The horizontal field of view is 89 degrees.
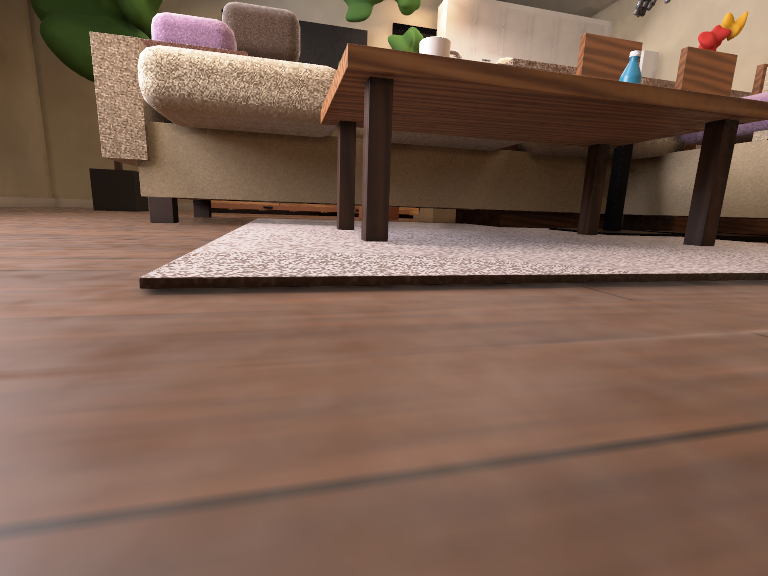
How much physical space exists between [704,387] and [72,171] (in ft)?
18.391

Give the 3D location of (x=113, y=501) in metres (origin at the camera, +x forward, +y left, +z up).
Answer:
(0.134, 0.093, -0.073)

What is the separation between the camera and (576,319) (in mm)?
391

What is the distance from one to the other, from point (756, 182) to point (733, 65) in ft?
3.258

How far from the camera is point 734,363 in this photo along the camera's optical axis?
0.286 m

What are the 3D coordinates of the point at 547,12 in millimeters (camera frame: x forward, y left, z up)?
(4687, -1955, 3294)

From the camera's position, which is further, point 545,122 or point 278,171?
point 278,171

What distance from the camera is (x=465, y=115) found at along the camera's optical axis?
1.280 metres

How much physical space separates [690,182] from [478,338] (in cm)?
231.3

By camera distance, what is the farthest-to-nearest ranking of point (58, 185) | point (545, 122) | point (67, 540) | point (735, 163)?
point (58, 185) > point (735, 163) > point (545, 122) > point (67, 540)

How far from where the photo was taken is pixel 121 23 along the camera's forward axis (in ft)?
10.684

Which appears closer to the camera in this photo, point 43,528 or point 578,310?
point 43,528

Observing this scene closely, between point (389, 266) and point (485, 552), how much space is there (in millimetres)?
478

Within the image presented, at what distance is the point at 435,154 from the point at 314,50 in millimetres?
3362

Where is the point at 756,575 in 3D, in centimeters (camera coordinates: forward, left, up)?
(11.5, -10.9, -8.4)

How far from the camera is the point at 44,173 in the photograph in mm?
4173

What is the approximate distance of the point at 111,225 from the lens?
1559mm

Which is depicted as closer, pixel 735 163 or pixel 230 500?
pixel 230 500

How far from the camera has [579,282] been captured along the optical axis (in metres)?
0.577

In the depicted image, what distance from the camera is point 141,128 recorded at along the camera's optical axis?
173.4 centimetres

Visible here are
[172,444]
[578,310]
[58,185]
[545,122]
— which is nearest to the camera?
[172,444]

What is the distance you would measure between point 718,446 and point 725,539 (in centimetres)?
6.8

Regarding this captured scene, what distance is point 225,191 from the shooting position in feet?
6.216
